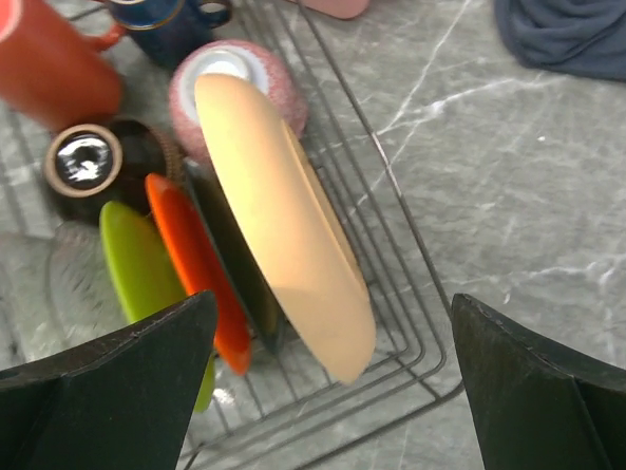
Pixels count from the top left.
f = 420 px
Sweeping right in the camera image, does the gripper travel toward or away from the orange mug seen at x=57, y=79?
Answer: away from
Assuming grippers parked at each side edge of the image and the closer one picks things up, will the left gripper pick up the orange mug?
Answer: yes
